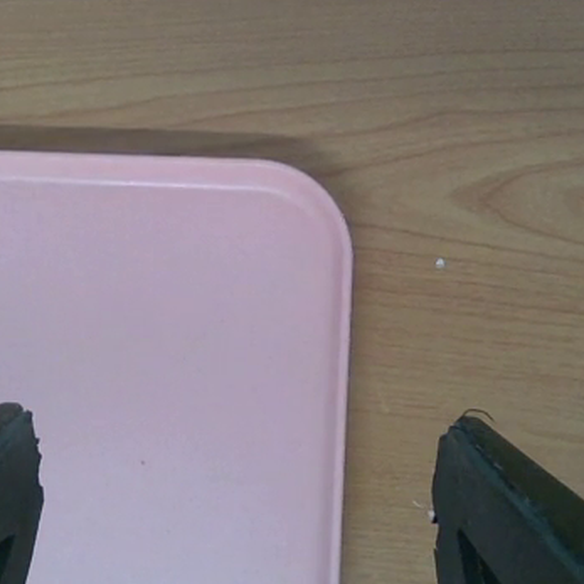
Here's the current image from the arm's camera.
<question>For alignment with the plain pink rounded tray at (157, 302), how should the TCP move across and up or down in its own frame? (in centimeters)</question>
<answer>Left by 3.2 centimeters, down by 6.1 centimeters</answer>
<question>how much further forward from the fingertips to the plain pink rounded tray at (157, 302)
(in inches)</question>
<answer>5.2 inches</answer>
